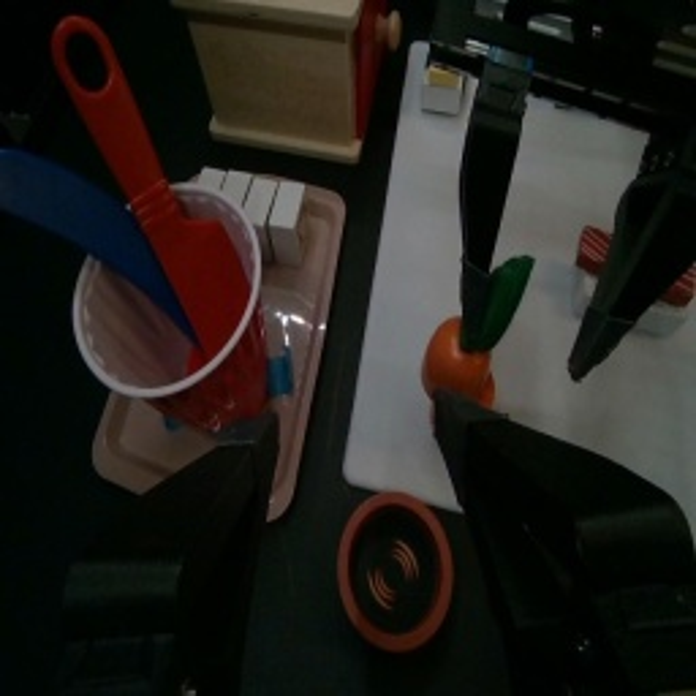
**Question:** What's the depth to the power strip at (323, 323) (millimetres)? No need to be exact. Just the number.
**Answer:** Not in frame

**Question:** distance from camera to the pink tray at (148, 444) (millimetres)? No need to be exact. Just the number.
**Answer:** 307

